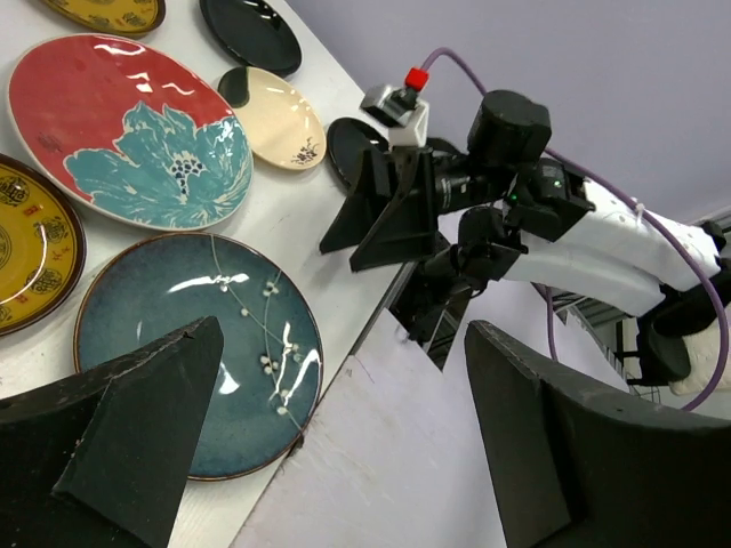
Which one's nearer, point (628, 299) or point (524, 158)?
point (524, 158)
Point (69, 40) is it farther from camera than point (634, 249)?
no
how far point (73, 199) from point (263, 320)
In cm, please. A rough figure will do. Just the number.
19
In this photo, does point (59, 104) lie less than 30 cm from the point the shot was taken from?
no
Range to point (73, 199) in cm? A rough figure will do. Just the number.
37
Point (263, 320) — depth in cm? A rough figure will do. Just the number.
43
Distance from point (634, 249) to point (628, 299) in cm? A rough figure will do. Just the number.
9
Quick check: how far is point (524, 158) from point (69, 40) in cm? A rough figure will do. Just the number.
43
